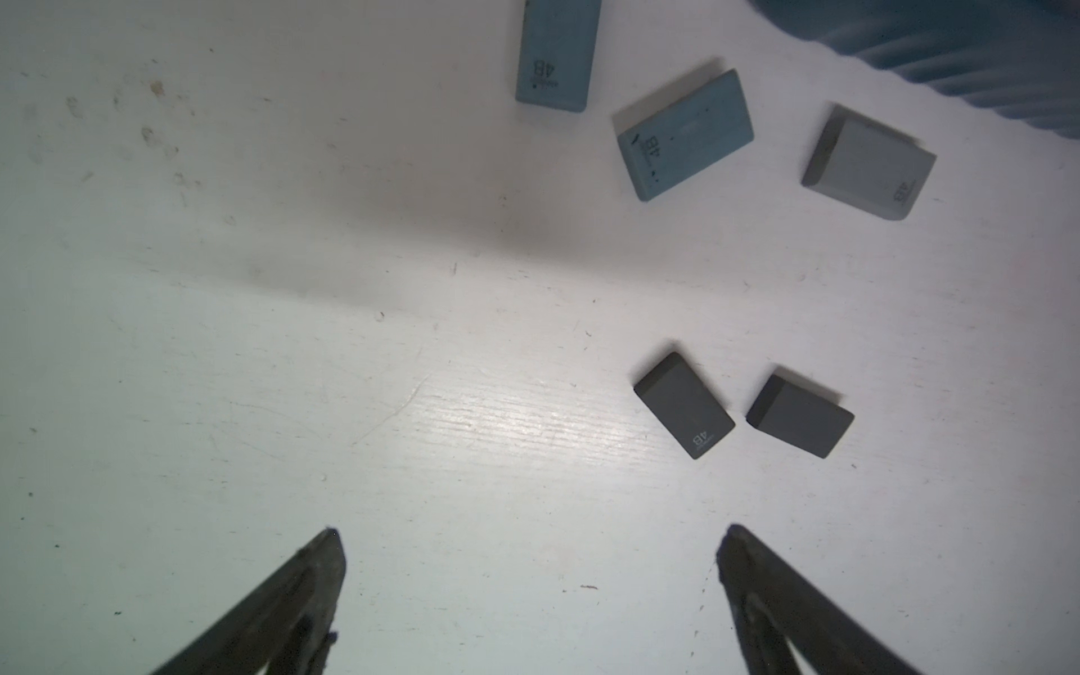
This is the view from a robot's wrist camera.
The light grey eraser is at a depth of 14.6 centimeters.
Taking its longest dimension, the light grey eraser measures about 4.6 centimeters.
